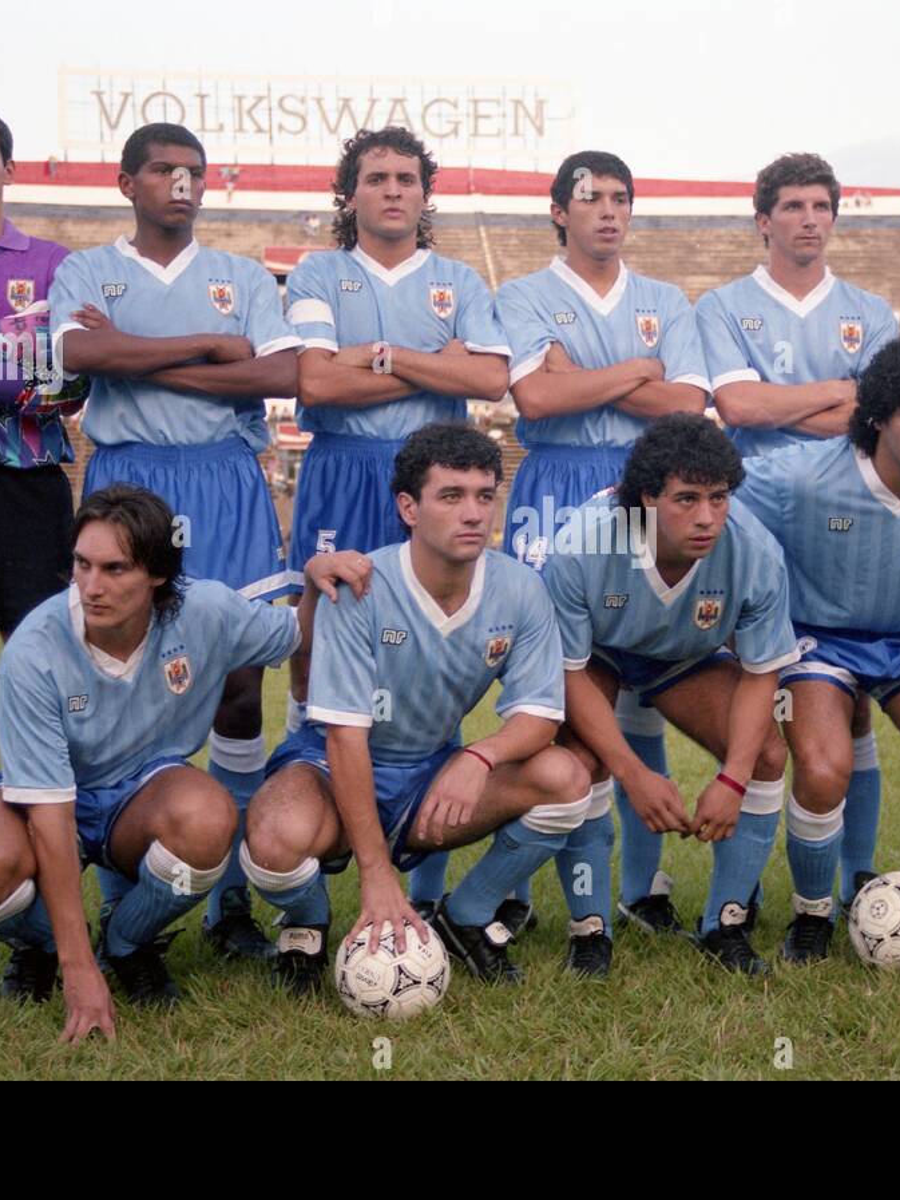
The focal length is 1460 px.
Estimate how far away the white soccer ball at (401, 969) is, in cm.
359.8
